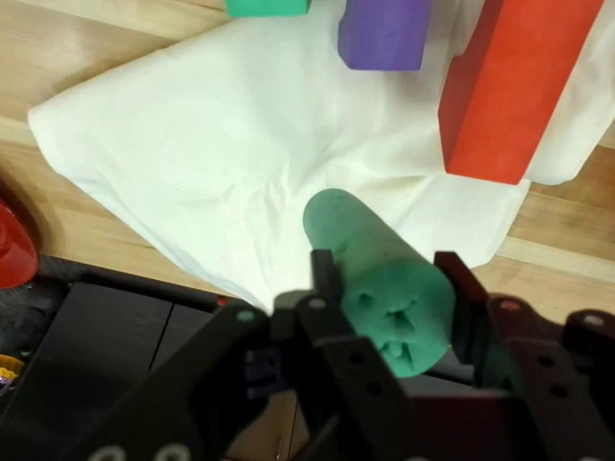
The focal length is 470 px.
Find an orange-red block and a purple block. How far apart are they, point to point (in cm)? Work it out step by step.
Orange-red block: at (508, 75), depth: about 19.6 cm
Purple block: at (382, 26), depth: about 22.7 cm
Difference across the image: about 5.8 cm
Depth difference = 22.7 - 19.6 = 3.1 cm
Straight-line distance = sqrt(difference across the image^2 + depth difference^2) = sqrt(5.8^2 + 3.1^2) = 6.6 cm
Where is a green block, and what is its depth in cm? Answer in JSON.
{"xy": [400, 293], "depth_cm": 14.4}
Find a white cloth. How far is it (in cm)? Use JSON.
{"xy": [234, 123], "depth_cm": 31.3}
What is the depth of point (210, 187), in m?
0.347
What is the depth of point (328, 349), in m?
0.098
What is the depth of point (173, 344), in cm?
227.7
